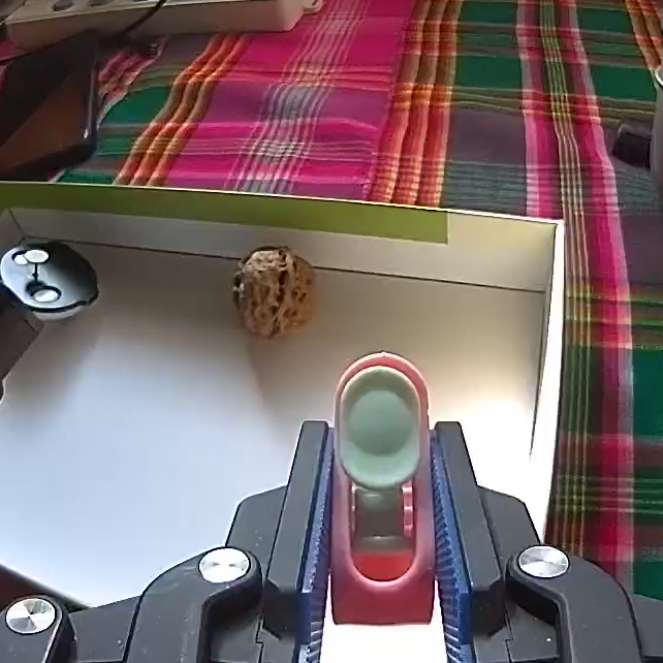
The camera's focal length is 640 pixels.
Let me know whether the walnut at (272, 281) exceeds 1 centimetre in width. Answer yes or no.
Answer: yes
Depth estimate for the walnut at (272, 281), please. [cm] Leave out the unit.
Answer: 20.4
